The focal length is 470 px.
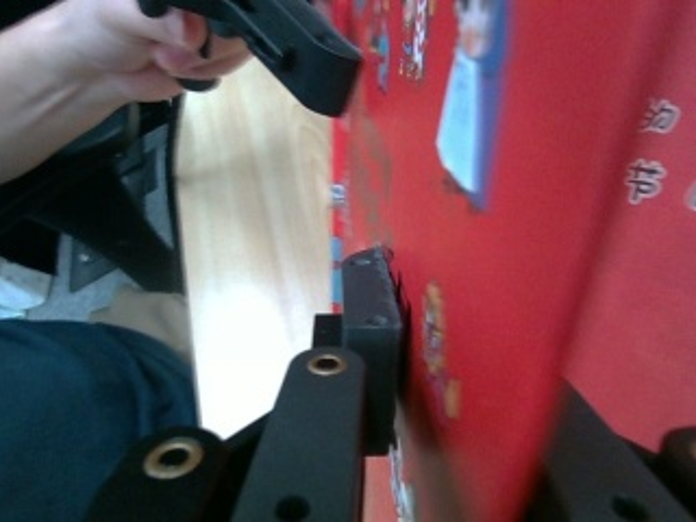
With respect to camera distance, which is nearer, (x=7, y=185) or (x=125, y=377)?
(x=125, y=377)

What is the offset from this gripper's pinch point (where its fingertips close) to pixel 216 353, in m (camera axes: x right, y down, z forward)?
(-0.102, 0.058, 0.218)

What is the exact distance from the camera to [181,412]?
0.356 meters

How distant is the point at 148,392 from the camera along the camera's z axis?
13.77 inches

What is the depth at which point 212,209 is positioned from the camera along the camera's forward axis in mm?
399

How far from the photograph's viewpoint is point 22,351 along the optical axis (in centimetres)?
33.5

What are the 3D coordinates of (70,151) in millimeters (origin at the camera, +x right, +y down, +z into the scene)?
(-234, -93, 399)

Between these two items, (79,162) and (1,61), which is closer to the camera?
(1,61)

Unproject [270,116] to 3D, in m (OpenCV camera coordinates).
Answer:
(-0.068, -0.129, 0.421)

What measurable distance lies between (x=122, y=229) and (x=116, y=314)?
14.0 cm

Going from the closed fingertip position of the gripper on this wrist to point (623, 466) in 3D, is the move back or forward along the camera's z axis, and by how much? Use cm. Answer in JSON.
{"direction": "back", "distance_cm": 6.0}

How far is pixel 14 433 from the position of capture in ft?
0.947

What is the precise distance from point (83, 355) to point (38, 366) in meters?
0.030

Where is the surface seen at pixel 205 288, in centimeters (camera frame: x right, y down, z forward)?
(-10.9, 2.1, 36.3)

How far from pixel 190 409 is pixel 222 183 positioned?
18.6cm

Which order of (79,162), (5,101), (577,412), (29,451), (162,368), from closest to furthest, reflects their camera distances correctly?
(577,412) < (29,451) < (5,101) < (162,368) < (79,162)

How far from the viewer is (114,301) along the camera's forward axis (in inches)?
17.28

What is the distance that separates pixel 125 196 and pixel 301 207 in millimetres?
272

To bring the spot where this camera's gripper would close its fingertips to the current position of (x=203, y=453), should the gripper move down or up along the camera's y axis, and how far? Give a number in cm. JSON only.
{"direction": "down", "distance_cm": 1.7}

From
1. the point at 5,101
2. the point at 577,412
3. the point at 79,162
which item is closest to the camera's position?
the point at 577,412

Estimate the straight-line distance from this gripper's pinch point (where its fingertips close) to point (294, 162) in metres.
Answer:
0.286

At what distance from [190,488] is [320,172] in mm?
320

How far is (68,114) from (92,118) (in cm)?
1.5

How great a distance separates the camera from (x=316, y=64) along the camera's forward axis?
129 millimetres

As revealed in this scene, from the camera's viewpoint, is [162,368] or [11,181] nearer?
[162,368]

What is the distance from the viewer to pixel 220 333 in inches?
13.26

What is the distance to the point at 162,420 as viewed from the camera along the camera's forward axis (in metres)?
0.347
